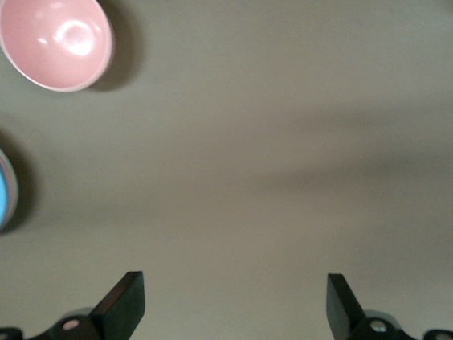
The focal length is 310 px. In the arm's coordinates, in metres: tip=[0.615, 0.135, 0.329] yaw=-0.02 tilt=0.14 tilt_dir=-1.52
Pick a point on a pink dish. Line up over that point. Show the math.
Pink dish: pixel (56, 34)
Where the gripper would land: (247, 152)
Offset right in the image: about -0.253 m
Offset up in the image: about 0.172 m
Image right, in the arm's axes = (cos(yaw), sin(yaw)) = (cos(-0.02), sin(-0.02)) = (1.000, -0.020)
Image up, in the arm's axes = (-sin(yaw), cos(yaw)) = (0.020, 1.000)
Move = offset right * image right + offset up * image up = -0.253 * (1.000, -0.020) + 0.172 * (0.020, 1.000) = (-0.250, 0.177) m
New position = tip + move = (0.615, 0.135) + (-0.250, 0.177) = (0.365, 0.312) m
Distance to move = sqrt((-0.250)^2 + 0.177^2) = 0.306 m
Lined up already (within 0.02 m)? 0.306 >= 0.02, so no
